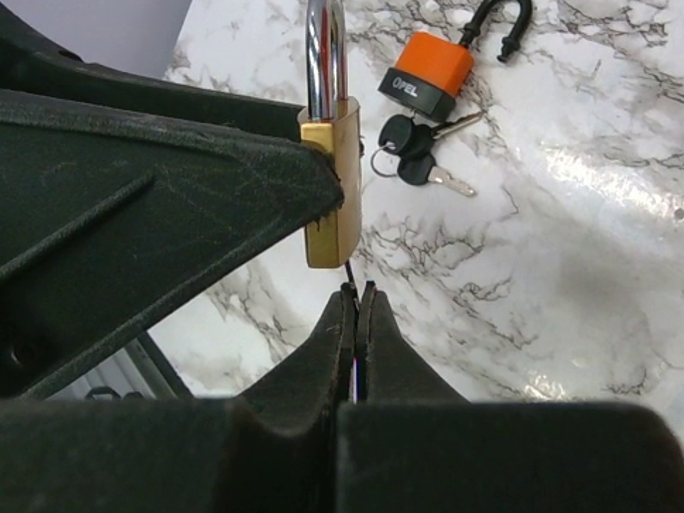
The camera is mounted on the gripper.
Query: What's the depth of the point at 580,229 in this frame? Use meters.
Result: 0.259 m
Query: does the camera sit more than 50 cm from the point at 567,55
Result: No
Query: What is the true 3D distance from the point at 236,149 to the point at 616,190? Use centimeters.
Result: 20.7 cm
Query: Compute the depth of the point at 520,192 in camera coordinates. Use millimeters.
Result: 282 mm
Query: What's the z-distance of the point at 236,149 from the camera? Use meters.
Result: 0.105 m
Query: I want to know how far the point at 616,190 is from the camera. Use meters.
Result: 0.248 m
